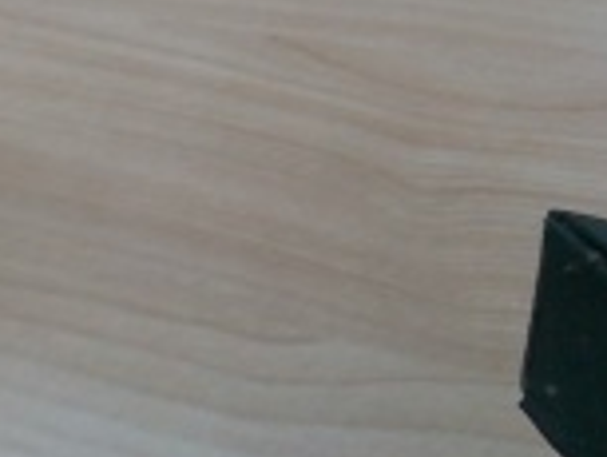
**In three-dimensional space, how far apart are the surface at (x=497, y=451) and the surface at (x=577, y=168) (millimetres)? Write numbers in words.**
Seventy-nine millimetres.

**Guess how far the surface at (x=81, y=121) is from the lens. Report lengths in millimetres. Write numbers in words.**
Two hundred thirty millimetres.

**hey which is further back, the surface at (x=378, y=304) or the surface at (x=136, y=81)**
The surface at (x=136, y=81).

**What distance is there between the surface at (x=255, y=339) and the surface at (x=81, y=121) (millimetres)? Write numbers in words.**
Eighty-three millimetres.

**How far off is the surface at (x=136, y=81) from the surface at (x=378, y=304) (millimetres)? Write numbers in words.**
Ninety-six millimetres.

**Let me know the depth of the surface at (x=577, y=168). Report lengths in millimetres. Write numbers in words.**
Two hundred twenty-three millimetres.

